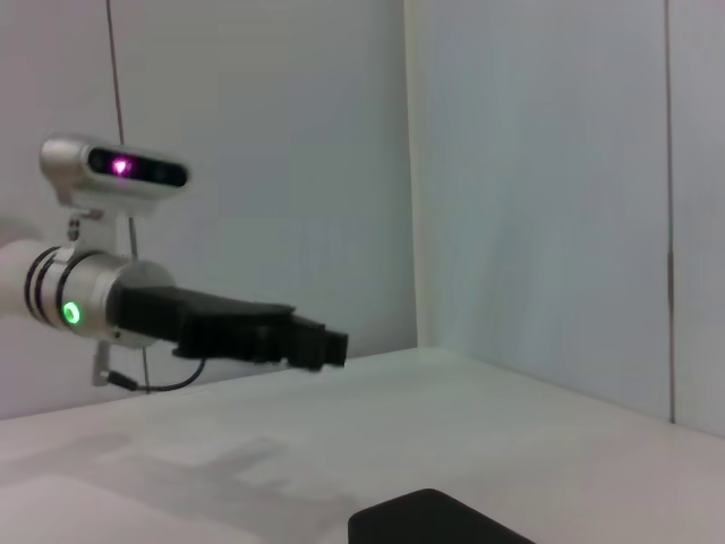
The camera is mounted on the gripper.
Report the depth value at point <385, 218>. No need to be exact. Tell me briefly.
About 36 inches from the camera.
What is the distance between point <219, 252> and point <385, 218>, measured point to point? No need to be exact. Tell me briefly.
Approximately 9 inches.
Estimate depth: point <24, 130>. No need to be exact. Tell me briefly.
The camera is 27 inches from point <24, 130>.
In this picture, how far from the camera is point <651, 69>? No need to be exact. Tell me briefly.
Roughly 24 inches.
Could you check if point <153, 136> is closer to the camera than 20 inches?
no
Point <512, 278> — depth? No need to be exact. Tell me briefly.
Estimated at 31 inches.
